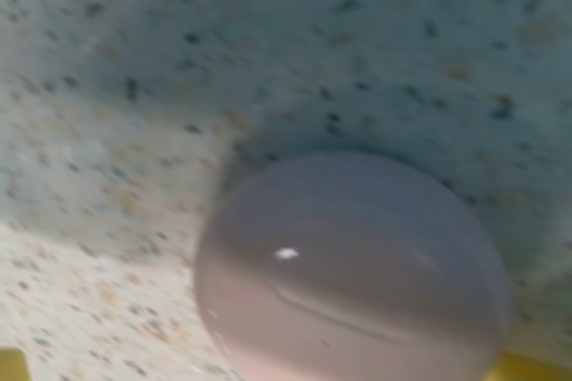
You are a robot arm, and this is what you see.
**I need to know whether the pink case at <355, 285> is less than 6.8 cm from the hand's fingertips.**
Yes

